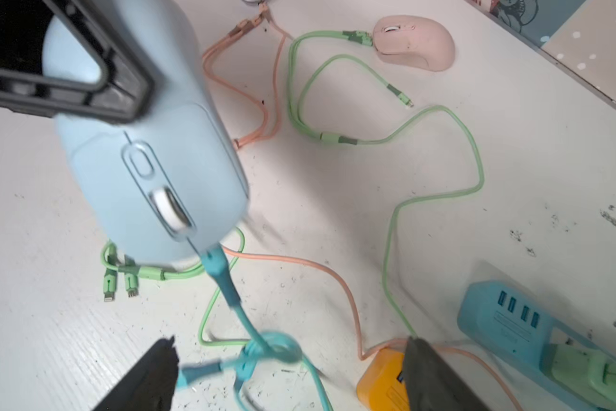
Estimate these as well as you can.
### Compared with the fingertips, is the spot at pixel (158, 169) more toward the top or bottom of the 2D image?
top

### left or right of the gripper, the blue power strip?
right

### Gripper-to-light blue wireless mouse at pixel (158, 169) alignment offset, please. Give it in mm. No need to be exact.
left: 47, up: 39

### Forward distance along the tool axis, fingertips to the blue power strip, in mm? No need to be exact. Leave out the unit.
136

